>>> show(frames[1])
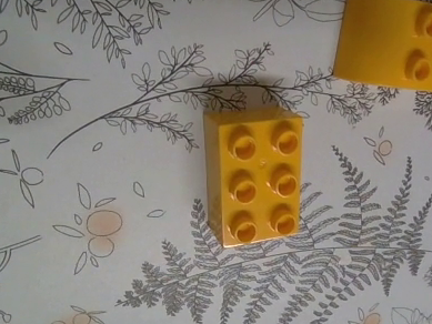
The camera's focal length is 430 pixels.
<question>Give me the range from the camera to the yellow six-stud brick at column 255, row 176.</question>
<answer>155 millimetres</answer>
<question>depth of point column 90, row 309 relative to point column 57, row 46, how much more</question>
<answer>32 millimetres</answer>
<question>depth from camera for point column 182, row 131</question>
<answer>163 millimetres</answer>
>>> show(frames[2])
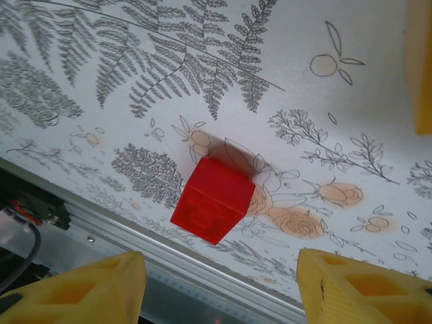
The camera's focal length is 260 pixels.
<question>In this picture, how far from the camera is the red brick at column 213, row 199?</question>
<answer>124 millimetres</answer>
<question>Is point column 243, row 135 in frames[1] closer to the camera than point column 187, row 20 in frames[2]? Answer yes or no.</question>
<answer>no</answer>
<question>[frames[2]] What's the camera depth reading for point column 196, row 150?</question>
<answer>142 millimetres</answer>
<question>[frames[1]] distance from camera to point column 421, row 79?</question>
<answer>160 millimetres</answer>
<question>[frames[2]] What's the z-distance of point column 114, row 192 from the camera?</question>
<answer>217 millimetres</answer>
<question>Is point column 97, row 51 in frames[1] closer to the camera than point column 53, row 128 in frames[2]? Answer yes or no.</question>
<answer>yes</answer>
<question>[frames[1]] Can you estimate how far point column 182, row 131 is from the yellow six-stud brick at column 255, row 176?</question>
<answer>32 millimetres</answer>
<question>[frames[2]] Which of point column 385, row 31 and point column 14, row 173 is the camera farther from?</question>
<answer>point column 14, row 173</answer>
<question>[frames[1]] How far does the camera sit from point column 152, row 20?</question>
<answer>148 millimetres</answer>
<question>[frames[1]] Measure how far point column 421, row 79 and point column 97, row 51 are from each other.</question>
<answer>117 millimetres</answer>
